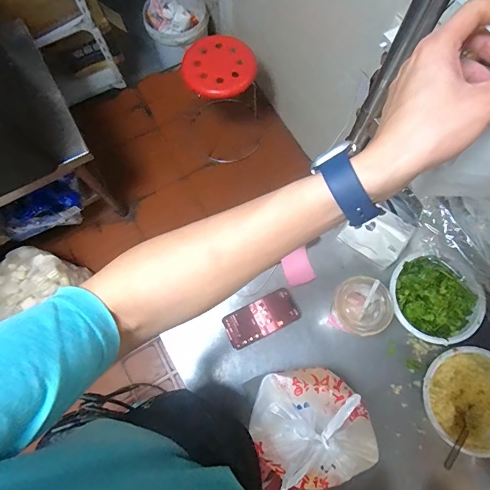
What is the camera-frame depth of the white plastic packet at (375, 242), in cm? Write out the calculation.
Opposite edges: (345, 224), (397, 259)
Real span across the view ~ 12.6 cm
Span in the image = sqrt((397 - 345)**2 + (259 - 224)**2) = 63 px
Focal length ~ 360 px
Depth = focal length * real span / span in the image = 360 * 12.6 / 63 = 72.0 cm
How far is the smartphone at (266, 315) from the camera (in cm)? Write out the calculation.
Opposite edges: (227, 335), (294, 301)
Real span across the view ~ 14.6 cm
Span in the image = sqrt((294 - 227)**2 + (335 - 301)**2) = 75 px
Depth = focal length * real span / span in the image = 360 * 14.6 / 75 = 70.1 cm
